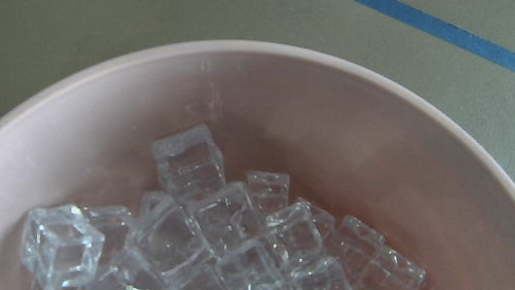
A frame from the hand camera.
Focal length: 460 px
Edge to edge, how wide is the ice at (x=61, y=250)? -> 29 mm
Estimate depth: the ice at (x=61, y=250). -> 171 mm
